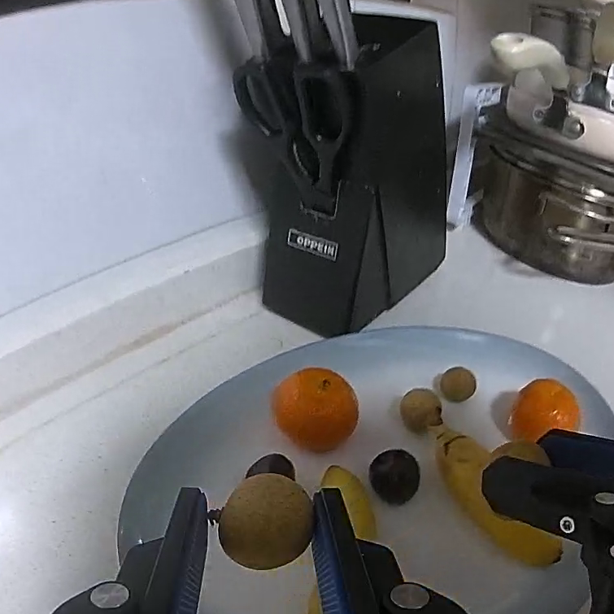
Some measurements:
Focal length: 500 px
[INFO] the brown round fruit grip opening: 22 millimetres
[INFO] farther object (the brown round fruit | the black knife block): the black knife block
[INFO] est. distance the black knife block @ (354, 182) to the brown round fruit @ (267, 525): 252 millimetres
